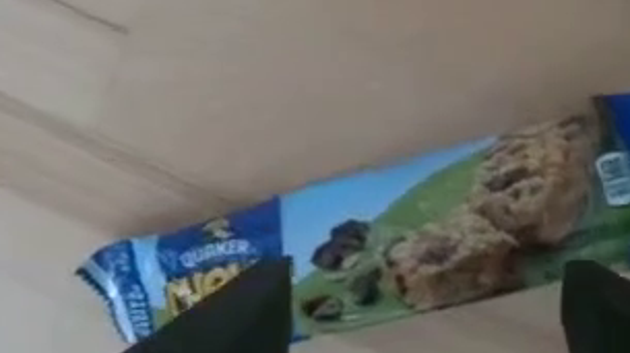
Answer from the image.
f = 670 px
Input: Tell me the distance between the camera and the surface at [182, 19]. Measure in centimetres.
Output: 14.3 cm.
Input: Tell me the distance between the camera and the surface at [255, 54]. Measure in centimetres.
Output: 14.3 cm.
Input: Estimate the camera's range to the surface at [325, 34]. Measure in centimetres.
Output: 13.9 cm.
Input: Measure how far the surface at [325, 34] and the surface at [182, 19] are from each other. Measure in centimetres.
Output: 3.0 cm.
Input: camera to the surface at [315, 271] distance pls
Measure in centimetres.
Output: 12.8 cm.
Input: Say the depth of the surface at [36, 223]. Measure in centimetres.
Output: 16.6 cm.
Input: I'm checking: the surface at [145, 87] further than 7 cm from the camera?
Output: Yes.
